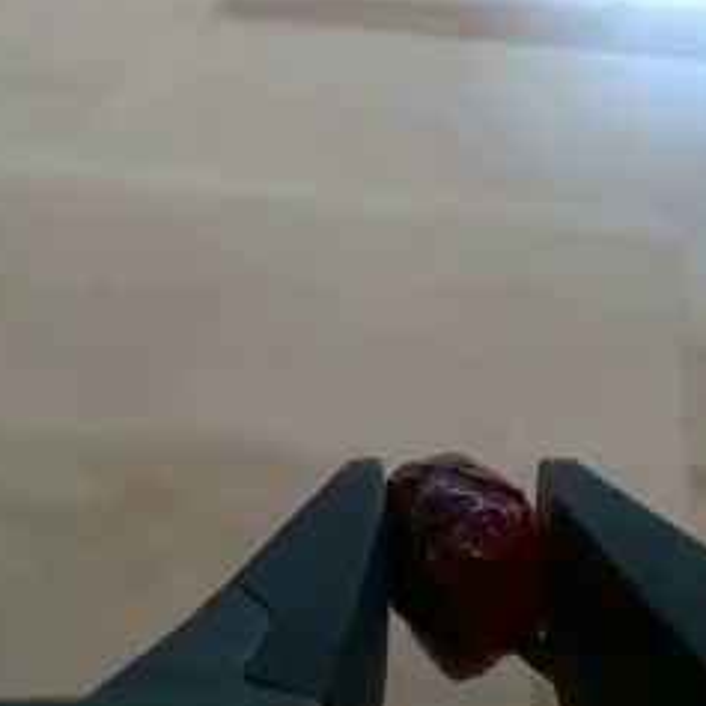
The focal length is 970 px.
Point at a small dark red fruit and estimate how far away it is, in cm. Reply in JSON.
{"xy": [466, 525], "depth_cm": 9.6}
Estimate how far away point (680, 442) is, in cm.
14.7
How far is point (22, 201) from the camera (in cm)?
17.0
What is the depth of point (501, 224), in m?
0.168
